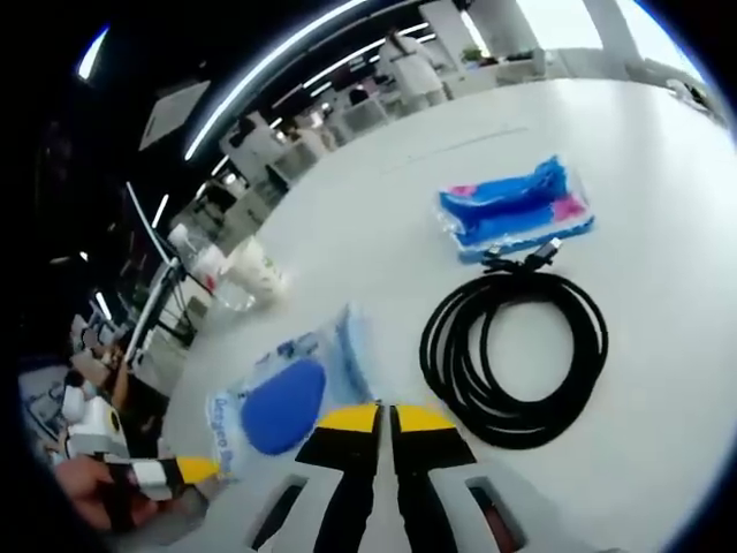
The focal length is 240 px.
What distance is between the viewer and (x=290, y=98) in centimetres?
253.0

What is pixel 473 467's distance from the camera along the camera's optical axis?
0.173 ft

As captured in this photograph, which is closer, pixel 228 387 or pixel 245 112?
pixel 228 387

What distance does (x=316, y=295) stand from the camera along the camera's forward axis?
26.9cm

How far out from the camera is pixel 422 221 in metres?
0.257

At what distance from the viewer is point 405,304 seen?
194mm

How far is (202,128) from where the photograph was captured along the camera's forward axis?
8.814 ft

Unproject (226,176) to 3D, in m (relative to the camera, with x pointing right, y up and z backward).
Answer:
(-2.664, 1.917, -3.299)

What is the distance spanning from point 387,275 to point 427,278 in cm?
4.3

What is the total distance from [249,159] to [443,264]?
3421 millimetres

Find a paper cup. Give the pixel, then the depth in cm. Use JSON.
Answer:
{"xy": [255, 267], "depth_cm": 28.2}

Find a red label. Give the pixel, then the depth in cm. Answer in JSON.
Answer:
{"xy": [210, 283], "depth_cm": 30.0}

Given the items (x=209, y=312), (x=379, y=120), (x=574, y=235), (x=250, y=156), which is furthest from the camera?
(x=250, y=156)

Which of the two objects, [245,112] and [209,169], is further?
[209,169]

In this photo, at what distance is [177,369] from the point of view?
1090 millimetres

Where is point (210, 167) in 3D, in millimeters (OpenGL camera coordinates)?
(-3104, 2190, -3260)

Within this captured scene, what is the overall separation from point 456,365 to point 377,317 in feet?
0.282

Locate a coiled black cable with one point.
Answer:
(514, 356)

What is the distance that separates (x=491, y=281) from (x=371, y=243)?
161 mm

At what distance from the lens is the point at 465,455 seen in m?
0.060
